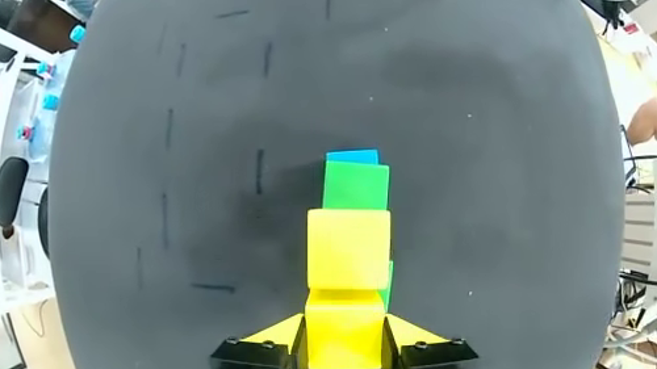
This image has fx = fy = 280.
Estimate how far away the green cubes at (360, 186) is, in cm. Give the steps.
Physical size ≈ 3.0 cm
Edges: (325, 184), (388, 188)
Apparent size = √((388 − 325)² + (188 − 184)²) = 63 px
Distance from the camera = focal length × physical size ÷ apparent size = 280 × 3.0 ÷ 63 = 13.3 cm
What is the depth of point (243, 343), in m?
0.085
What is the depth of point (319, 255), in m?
0.094
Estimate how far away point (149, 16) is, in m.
0.183
